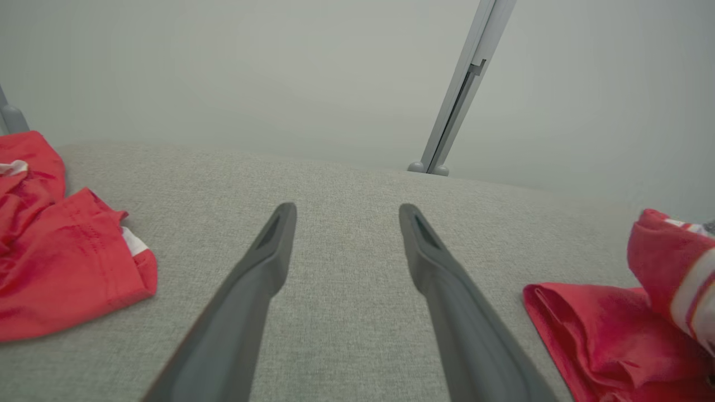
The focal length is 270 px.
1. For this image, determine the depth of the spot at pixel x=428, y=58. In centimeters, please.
56.6cm
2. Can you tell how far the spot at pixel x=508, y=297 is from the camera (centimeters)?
22.0cm
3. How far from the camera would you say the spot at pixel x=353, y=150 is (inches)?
26.8in
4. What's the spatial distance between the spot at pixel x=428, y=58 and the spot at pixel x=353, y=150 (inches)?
10.3in
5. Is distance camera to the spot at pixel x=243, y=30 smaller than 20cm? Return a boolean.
false
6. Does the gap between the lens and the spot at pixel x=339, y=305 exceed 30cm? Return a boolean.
false
